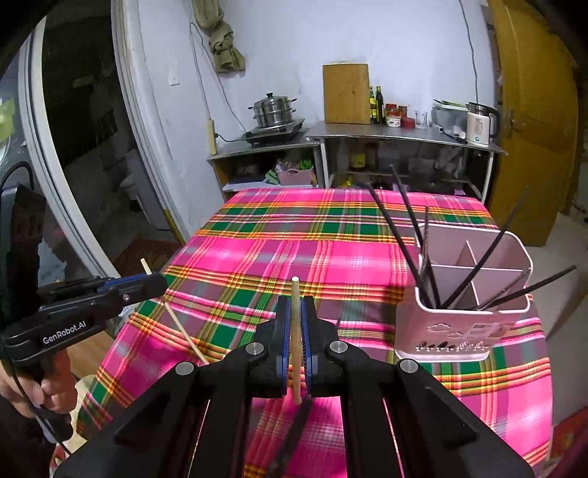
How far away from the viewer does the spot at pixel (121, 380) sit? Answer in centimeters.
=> I'd estimate 25.0 centimeters.
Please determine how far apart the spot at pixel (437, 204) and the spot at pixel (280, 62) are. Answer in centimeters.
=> Around 148.9 centimeters.
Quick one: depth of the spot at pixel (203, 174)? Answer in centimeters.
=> The camera is 134.7 centimeters from the spot at pixel (203, 174).
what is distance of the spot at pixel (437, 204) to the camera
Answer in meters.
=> 0.490 meters.
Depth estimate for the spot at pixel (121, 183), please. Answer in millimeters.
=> Roughly 2039 millimeters.
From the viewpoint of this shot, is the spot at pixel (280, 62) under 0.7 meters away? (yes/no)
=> no
